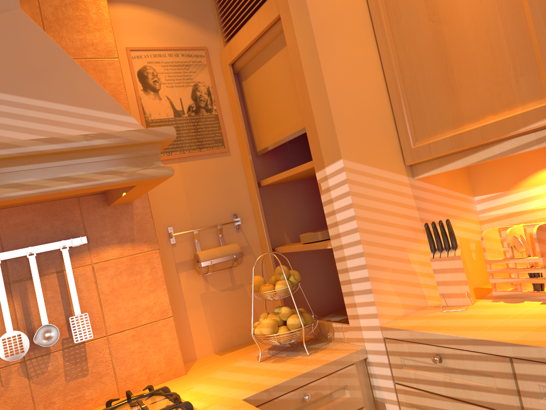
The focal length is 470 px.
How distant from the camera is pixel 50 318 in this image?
1573 mm

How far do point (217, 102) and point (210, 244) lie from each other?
0.64 m

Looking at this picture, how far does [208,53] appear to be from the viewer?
2.16 metres

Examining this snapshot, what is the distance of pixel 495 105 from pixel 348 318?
2.76ft

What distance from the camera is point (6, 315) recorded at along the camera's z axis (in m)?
1.48

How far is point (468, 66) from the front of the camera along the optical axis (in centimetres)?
141

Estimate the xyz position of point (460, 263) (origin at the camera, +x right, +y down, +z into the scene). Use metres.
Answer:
(0.61, 0.19, 1.53)

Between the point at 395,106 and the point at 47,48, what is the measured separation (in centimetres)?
113

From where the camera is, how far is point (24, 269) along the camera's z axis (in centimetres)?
156

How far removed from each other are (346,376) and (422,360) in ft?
0.93

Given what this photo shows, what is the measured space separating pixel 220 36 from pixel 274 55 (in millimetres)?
405

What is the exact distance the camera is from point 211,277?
2021mm

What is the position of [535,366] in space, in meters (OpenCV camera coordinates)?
(0.61, 0.37, 1.09)

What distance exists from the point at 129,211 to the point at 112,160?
0.54m

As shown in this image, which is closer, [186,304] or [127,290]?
[127,290]

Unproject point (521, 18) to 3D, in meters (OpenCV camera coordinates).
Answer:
(0.66, -0.49, 1.26)

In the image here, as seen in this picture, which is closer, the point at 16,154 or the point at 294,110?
the point at 16,154

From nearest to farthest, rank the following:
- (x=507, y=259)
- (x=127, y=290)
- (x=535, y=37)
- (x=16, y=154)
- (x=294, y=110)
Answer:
1. (x=16, y=154)
2. (x=535, y=37)
3. (x=507, y=259)
4. (x=127, y=290)
5. (x=294, y=110)

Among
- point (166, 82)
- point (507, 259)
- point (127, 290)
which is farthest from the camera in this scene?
point (166, 82)

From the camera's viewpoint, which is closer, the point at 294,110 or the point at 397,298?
the point at 397,298

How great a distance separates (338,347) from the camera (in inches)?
66.0

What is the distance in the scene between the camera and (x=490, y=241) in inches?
63.1

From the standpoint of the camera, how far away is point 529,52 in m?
1.25
